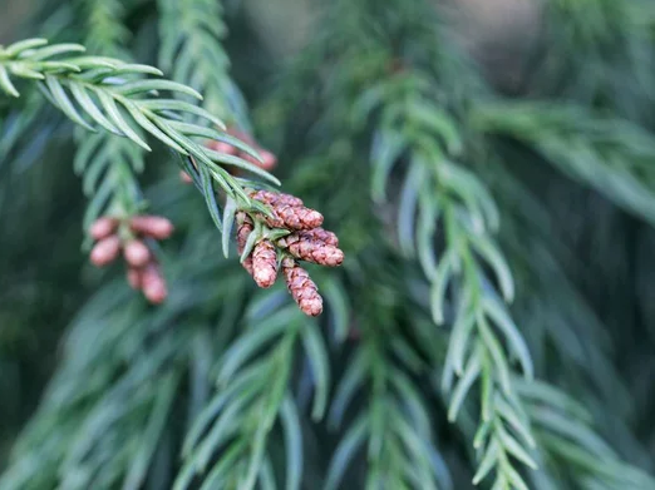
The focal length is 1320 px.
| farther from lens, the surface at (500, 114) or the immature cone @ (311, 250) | the surface at (500, 114) |
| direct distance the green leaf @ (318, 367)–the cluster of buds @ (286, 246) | 44 mm |
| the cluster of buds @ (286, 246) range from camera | 134 mm |
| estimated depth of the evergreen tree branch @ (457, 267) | 171 mm |
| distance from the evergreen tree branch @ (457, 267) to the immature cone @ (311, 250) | 44 mm |
